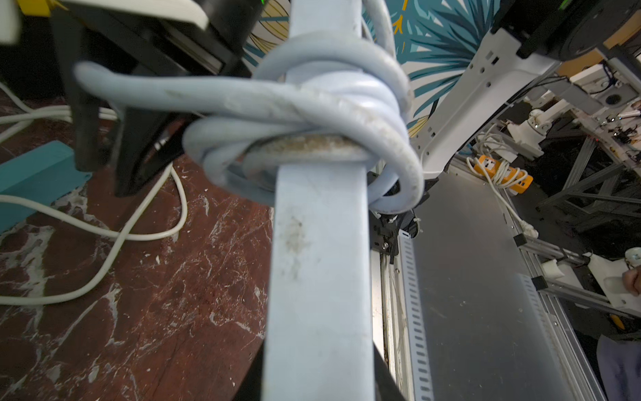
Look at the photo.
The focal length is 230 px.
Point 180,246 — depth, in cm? 32.8
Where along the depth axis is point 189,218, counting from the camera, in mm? 353
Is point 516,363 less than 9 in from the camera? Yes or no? No.
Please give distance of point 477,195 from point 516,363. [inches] 17.4
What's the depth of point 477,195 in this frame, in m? 0.749
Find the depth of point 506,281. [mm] 582
